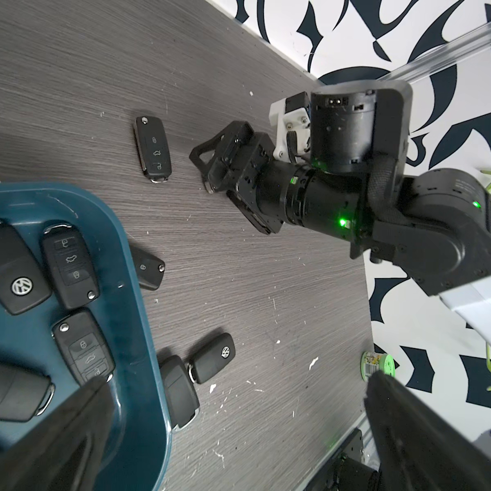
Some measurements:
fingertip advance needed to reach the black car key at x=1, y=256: 11.4 cm
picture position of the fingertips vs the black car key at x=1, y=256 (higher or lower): lower
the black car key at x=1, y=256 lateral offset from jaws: left by 17.4 cm
